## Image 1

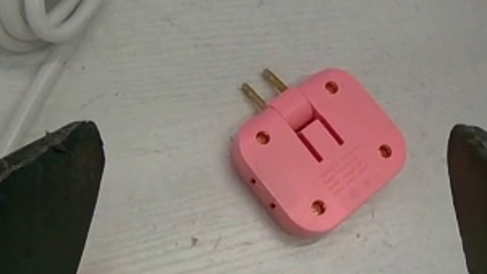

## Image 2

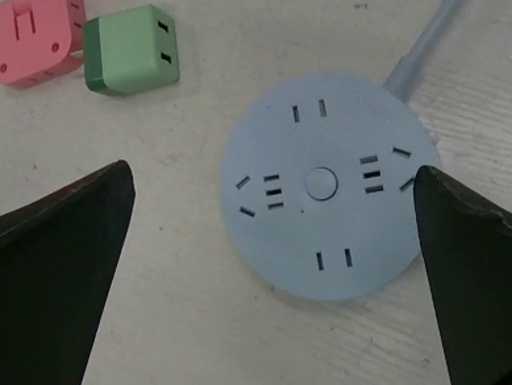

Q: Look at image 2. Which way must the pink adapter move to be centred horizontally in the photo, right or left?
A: right
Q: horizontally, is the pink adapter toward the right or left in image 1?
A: right
